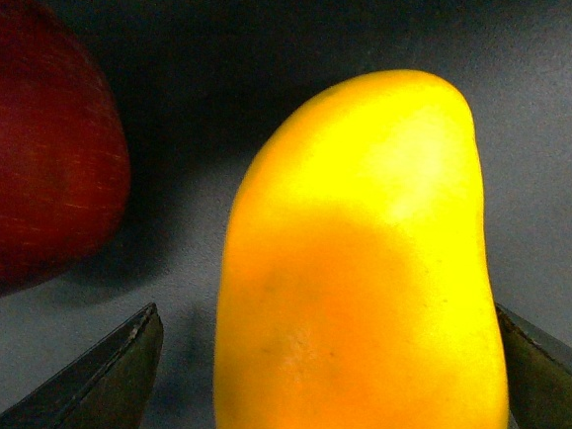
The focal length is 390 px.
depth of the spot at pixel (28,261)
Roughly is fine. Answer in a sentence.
Looking through the camera, the spot at pixel (28,261) is about 7 cm away.
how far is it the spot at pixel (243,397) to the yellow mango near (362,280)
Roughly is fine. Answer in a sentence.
Going straight from the spot at pixel (243,397) to the yellow mango near (362,280) covers 3 cm.
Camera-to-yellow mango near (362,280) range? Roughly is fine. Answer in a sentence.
In camera coordinates, the yellow mango near (362,280) has a depth of 7 cm.
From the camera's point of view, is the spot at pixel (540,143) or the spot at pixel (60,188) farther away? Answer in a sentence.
From the camera's viewpoint, the farther of the spot at pixel (60,188) and the spot at pixel (540,143) is the spot at pixel (540,143).
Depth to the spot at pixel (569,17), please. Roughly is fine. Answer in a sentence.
The camera sees the spot at pixel (569,17) at a depth of 12 cm.
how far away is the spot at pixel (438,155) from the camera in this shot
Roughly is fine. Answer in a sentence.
The distance from the camera to the spot at pixel (438,155) is 7 cm.
